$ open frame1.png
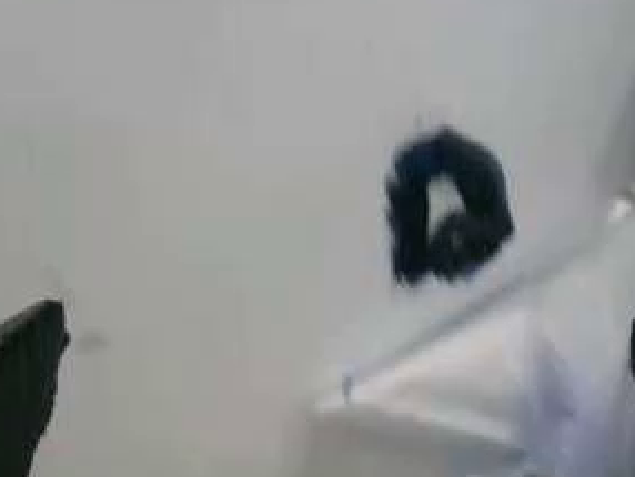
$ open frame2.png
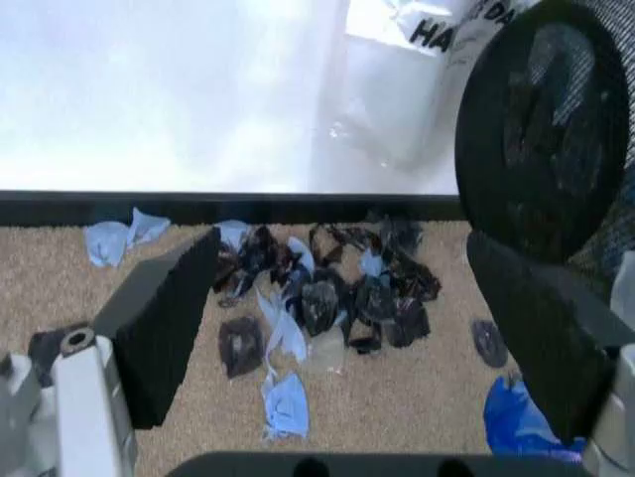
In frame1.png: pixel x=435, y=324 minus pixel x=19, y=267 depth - 6 cm.
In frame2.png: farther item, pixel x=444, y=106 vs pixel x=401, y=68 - Pixel x=444, y=106.
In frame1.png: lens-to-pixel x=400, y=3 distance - 30 cm.
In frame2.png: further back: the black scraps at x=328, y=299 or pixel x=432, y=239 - Pixel x=432, y=239.
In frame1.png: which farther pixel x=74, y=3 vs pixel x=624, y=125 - Pixel x=624, y=125.
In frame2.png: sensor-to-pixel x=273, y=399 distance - 41 cm.
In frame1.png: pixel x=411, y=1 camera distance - 30 cm.
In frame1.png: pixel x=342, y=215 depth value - 31 cm.
